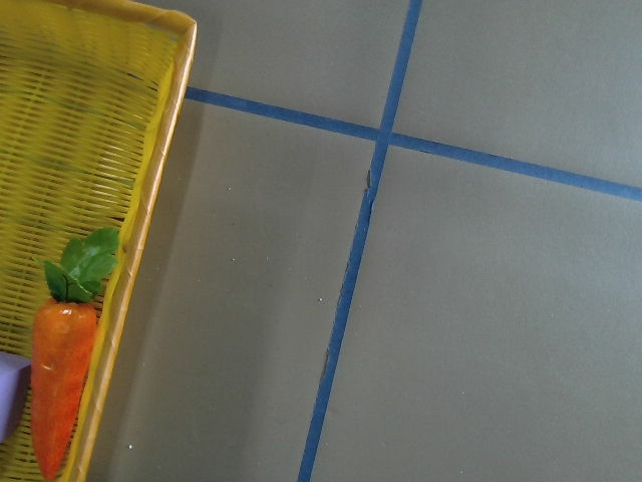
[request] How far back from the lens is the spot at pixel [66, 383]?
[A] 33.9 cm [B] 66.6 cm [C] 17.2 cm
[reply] [A] 33.9 cm
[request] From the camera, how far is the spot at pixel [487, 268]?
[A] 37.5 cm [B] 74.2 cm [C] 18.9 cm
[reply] [A] 37.5 cm
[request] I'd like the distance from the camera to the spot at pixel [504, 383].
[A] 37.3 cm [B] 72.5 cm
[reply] [A] 37.3 cm
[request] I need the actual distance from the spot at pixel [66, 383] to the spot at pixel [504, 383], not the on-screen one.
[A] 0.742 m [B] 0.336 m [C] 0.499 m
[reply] [B] 0.336 m
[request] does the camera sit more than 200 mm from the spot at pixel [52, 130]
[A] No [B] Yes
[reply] [B] Yes
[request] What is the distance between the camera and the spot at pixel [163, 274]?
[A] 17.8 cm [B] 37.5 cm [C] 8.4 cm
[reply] [B] 37.5 cm
